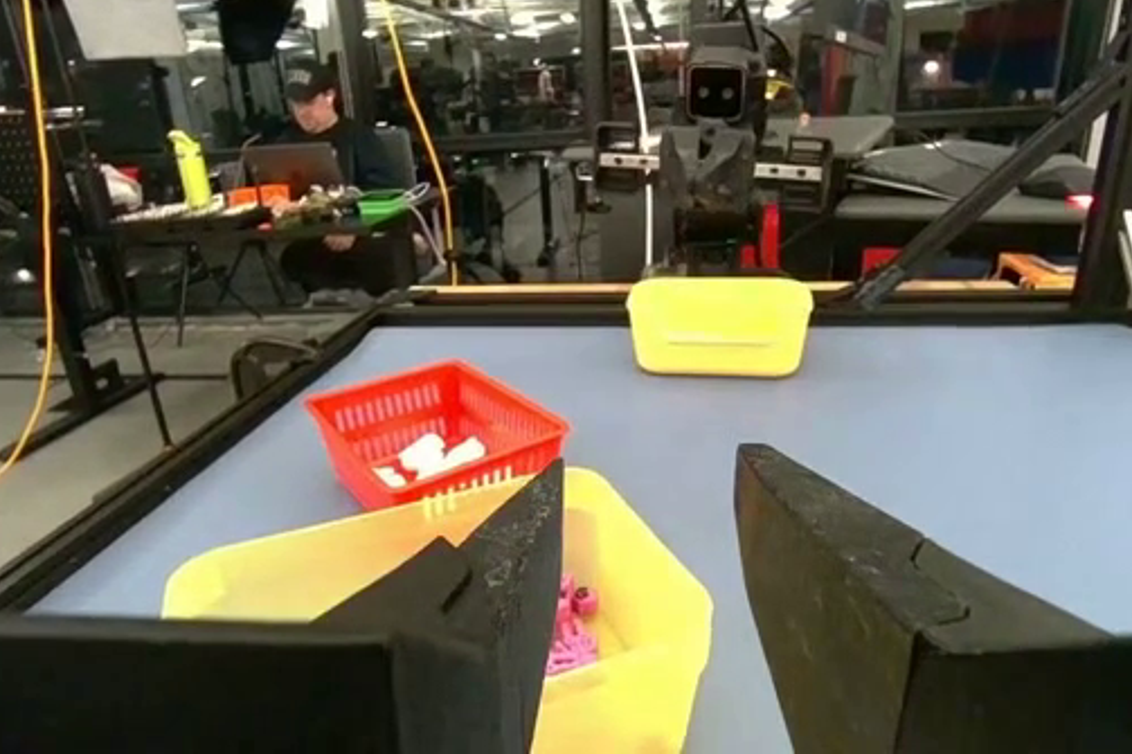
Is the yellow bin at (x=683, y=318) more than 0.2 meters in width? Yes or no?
no
